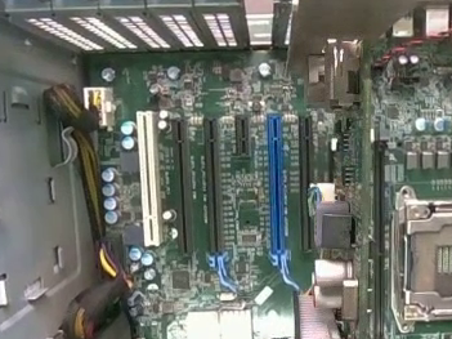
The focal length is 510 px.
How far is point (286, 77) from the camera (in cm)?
32.9
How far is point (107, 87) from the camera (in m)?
0.325
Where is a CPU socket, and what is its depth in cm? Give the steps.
Position in the image: (443, 239)
Opposite edges: (445, 201), (445, 320)
Size in pixels = 320 - 201 = 119 px
Actual size ≈ 8.3 cm
Depth = focal length · actual size / size in pixels = 510 · 8.3 / 119 = 35.6 cm
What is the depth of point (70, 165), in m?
0.303
